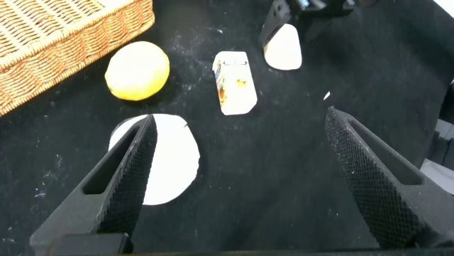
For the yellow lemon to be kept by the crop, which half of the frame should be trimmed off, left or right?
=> right
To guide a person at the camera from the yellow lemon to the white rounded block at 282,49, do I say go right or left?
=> right
